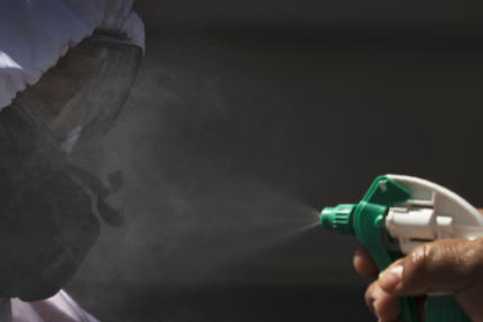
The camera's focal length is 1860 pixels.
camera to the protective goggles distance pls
1.32 meters
